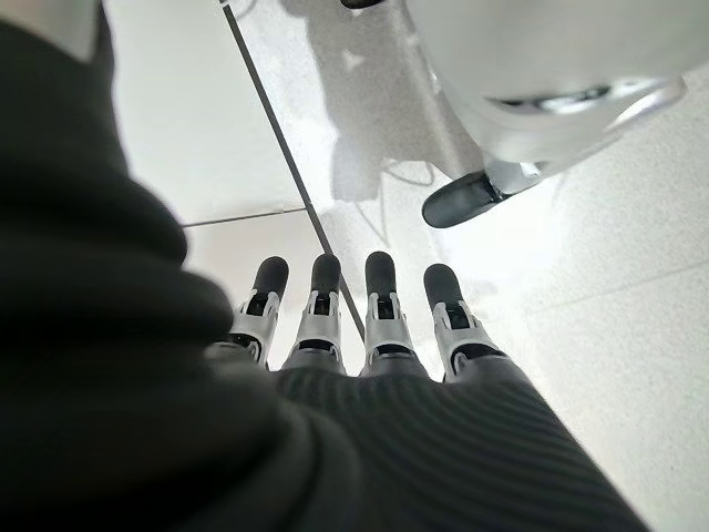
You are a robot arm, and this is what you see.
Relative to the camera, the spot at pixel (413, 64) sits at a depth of 513 millimeters.
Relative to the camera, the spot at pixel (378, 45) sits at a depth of 520 millimeters.
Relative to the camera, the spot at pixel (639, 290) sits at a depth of 491 millimeters.
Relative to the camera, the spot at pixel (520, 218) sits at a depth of 519 millimeters.
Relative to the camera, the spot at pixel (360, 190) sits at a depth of 569 millimeters.
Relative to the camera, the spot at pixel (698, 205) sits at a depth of 450 millimeters.
